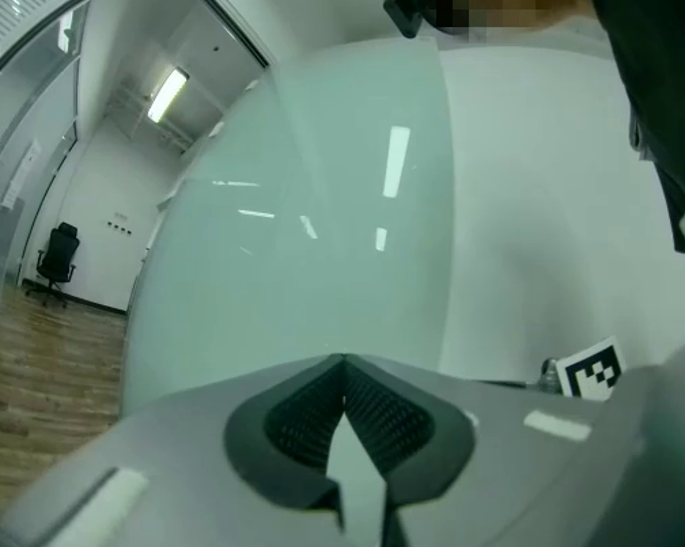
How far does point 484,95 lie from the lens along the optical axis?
0.457 m

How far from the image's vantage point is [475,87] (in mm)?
480

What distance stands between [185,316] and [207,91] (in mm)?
2884

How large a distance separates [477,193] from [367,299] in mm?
375

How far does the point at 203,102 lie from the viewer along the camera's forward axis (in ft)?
6.066

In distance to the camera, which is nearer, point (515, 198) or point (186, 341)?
point (515, 198)

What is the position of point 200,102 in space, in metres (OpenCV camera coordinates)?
(-1.881, -2.196, 1.842)

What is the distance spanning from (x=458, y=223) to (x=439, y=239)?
6.0cm

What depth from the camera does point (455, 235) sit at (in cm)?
42.9

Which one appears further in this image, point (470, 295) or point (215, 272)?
point (215, 272)

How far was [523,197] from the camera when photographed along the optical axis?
1.170 ft

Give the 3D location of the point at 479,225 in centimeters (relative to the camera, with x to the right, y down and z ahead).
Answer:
(30.9, -10.4, 40.5)

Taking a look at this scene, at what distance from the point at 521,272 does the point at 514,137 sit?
383 millimetres

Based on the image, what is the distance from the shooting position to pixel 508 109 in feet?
1.326

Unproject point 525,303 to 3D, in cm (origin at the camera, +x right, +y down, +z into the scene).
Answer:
(35.3, 6.5, 32.0)

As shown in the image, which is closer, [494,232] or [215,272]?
[494,232]

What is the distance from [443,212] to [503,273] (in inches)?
7.79

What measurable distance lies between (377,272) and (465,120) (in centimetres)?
55.1

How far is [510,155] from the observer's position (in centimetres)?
38.8

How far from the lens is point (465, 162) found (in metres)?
0.451

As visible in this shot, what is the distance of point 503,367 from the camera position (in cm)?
31.6
